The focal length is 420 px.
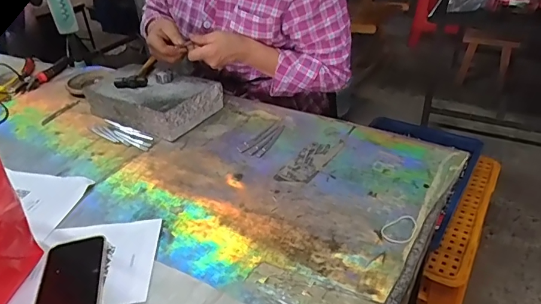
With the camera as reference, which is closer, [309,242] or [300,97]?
[309,242]

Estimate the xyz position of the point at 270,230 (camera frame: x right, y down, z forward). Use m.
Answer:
(0.000, 0.105, 0.567)

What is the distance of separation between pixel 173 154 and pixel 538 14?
1171 millimetres

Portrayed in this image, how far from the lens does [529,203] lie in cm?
129.2

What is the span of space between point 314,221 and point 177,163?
260mm

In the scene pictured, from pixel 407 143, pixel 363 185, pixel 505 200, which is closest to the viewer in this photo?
pixel 363 185

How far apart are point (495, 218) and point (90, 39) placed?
2.134 metres

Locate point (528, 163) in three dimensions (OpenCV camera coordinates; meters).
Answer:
(0.864, 0.037, 1.416)

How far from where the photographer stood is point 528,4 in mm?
1165

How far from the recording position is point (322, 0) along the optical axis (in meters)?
0.779

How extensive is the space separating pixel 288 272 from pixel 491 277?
0.802 metres

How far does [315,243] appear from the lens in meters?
0.542

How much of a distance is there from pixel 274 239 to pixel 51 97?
2.154ft

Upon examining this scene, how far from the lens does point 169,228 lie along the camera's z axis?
0.582m

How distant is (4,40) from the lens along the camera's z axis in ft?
5.974

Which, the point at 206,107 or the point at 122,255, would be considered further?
the point at 206,107

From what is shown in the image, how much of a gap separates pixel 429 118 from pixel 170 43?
1.160 m

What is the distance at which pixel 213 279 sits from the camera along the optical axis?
1.649 ft

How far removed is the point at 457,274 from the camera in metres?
0.831

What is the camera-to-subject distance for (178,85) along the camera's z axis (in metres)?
0.816

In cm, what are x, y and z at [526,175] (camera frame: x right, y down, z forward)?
(81.3, 7.5, 134.4)

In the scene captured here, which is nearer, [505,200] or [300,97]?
[300,97]

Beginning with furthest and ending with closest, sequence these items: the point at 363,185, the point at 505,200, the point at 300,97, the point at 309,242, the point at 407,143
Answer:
1. the point at 505,200
2. the point at 300,97
3. the point at 407,143
4. the point at 363,185
5. the point at 309,242
